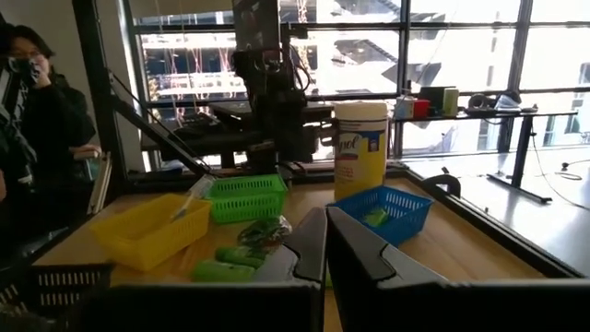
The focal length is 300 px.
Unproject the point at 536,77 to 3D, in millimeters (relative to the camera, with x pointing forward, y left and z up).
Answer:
(3517, -2803, 1058)

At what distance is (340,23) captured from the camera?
3.264 m

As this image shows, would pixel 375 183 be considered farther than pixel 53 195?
No

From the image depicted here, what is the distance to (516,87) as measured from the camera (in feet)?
11.621

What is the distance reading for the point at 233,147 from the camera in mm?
1089

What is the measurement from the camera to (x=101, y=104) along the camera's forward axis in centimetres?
66.2

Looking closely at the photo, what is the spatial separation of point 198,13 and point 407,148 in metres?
2.701

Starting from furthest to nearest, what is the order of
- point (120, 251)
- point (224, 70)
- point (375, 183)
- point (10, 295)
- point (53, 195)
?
point (224, 70) → point (53, 195) → point (375, 183) → point (120, 251) → point (10, 295)

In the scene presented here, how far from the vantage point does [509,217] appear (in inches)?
89.43

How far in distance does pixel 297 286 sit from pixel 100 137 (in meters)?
0.795

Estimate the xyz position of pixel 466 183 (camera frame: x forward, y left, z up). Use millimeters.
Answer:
(3004, -1675, -181)

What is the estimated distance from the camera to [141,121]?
691 millimetres

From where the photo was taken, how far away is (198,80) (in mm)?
3211

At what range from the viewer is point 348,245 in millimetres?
75

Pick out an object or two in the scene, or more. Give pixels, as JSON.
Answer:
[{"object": "person", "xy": [41, 110]}]

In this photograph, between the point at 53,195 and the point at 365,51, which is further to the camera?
the point at 365,51

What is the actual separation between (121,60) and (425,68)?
127.98 inches

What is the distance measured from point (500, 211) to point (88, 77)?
273.8 centimetres
